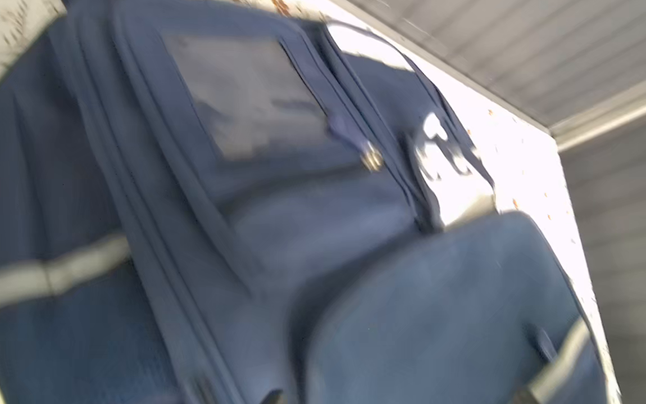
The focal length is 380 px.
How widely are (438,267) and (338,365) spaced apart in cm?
9.0

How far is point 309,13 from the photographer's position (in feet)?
1.345

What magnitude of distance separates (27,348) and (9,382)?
0.013 meters

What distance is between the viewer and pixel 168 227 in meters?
0.190

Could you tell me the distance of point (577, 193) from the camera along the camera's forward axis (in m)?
0.684

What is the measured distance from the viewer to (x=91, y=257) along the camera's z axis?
0.203m

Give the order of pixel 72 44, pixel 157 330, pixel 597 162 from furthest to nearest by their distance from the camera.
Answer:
pixel 597 162 > pixel 72 44 > pixel 157 330

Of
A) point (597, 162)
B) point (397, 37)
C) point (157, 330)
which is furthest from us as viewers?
point (597, 162)

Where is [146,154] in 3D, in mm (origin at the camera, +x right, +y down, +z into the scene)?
(-82, -22, 203)

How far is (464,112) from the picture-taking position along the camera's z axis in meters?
0.529

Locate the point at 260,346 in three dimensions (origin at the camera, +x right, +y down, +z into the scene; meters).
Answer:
(-0.026, 0.062, 0.185)

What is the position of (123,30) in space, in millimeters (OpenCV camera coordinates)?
(-103, -86, 225)

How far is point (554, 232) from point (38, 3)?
669 mm

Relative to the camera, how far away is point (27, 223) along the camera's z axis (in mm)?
205

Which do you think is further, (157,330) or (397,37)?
(397,37)

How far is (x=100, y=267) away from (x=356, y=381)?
132 mm

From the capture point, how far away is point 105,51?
0.219 metres

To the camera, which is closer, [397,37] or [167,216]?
[167,216]

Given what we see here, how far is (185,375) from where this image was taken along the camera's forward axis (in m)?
0.175

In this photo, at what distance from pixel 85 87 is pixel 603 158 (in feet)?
2.606

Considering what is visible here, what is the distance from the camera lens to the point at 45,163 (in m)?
0.216

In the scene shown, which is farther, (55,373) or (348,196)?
(348,196)

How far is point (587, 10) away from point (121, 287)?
604 mm
